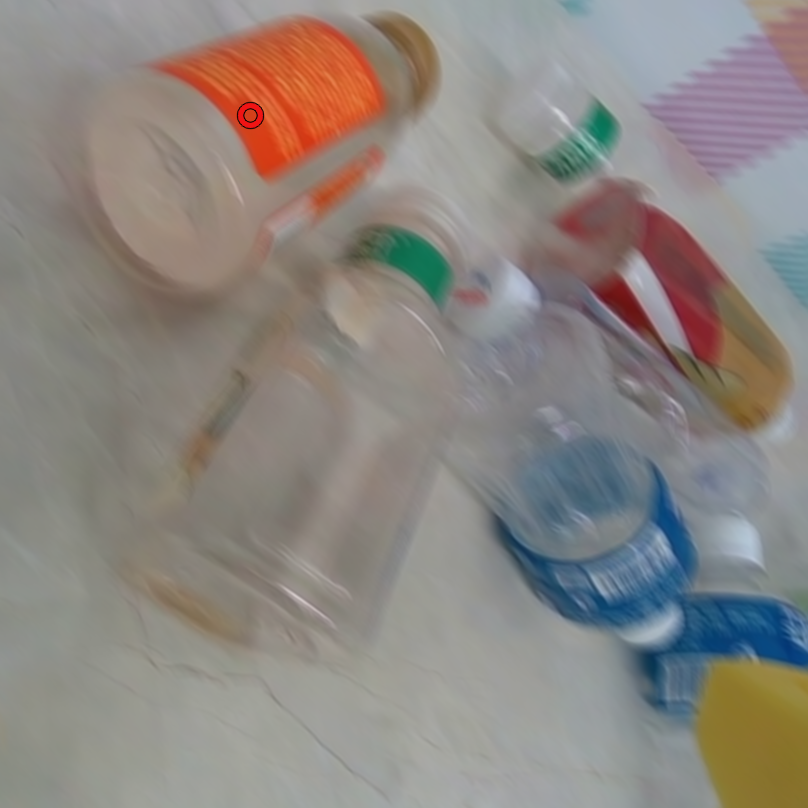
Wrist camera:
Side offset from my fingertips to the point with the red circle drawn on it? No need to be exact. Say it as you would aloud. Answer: Left by two centimetres.
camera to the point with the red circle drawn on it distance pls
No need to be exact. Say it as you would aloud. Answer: Eighteen centimetres.
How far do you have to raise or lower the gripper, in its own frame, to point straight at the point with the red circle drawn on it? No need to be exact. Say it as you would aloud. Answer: Up by seven centimetres.
